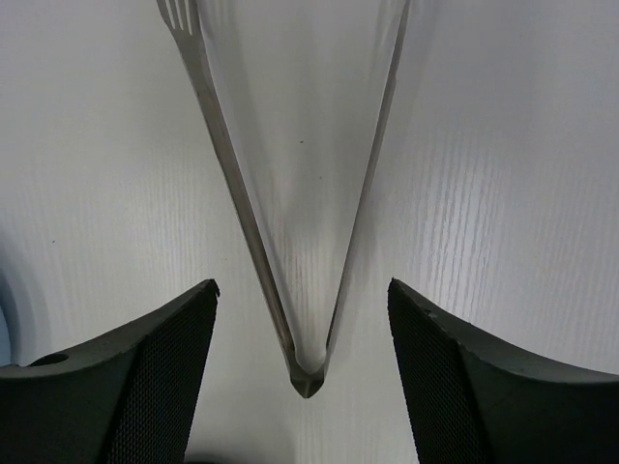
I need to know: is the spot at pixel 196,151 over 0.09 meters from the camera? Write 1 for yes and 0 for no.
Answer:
1
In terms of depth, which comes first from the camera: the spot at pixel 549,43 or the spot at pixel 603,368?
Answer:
spot at pixel 549,43
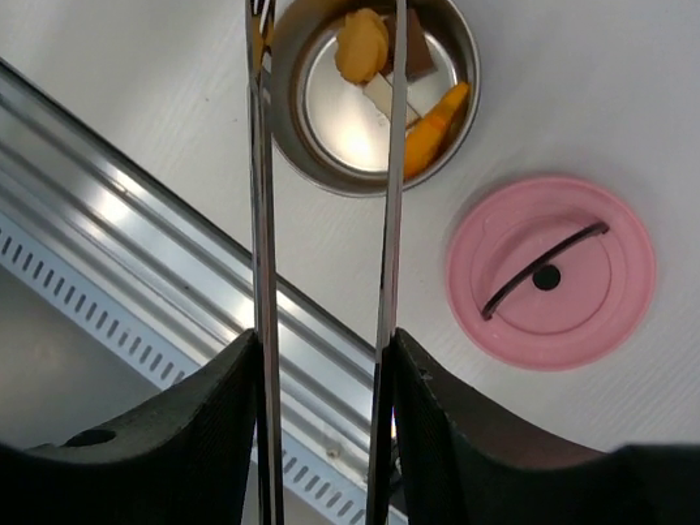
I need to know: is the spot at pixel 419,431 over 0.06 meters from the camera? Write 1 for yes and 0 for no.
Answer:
1
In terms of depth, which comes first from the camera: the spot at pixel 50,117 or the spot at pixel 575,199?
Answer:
spot at pixel 575,199
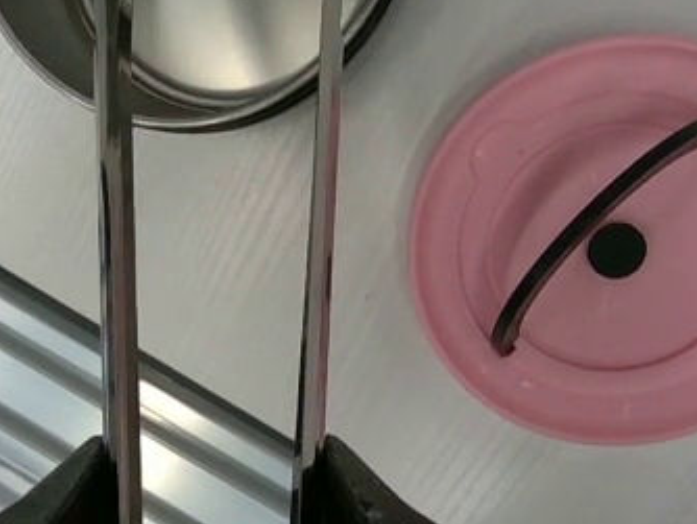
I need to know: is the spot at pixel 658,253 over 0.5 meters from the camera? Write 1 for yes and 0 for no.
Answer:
0
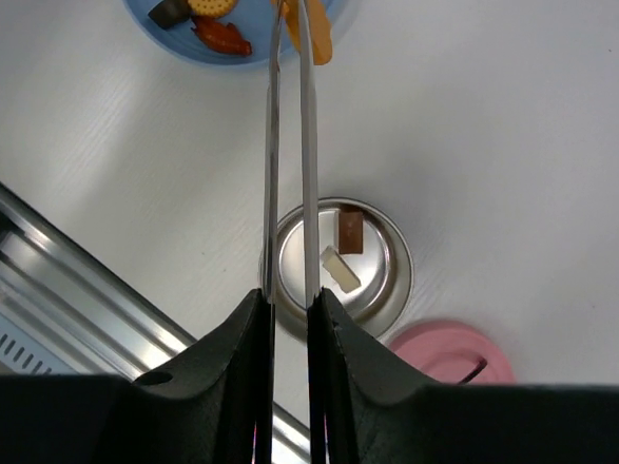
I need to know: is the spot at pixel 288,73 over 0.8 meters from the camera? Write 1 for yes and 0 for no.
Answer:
0
